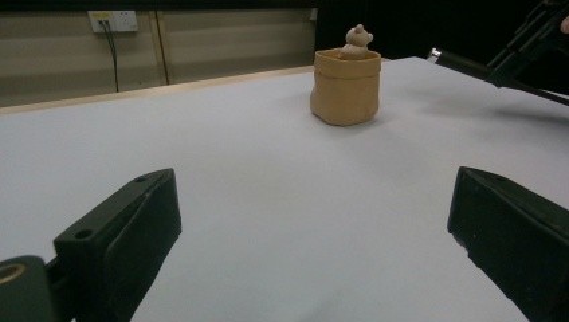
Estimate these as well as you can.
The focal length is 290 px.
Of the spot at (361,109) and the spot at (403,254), the spot at (361,109) is higher.
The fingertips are 8.6 cm off the table.
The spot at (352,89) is 4.7 cm above the table.
